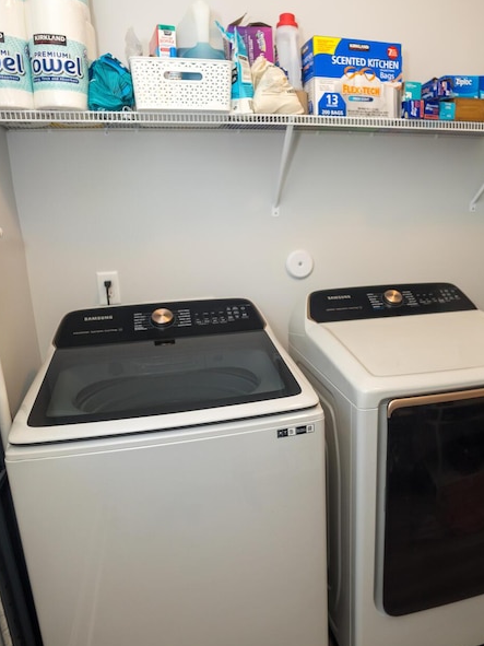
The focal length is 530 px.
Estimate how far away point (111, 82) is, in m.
1.366
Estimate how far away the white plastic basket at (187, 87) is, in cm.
137.0
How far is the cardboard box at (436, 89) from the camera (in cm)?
173.9
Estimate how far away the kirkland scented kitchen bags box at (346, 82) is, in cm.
158.7
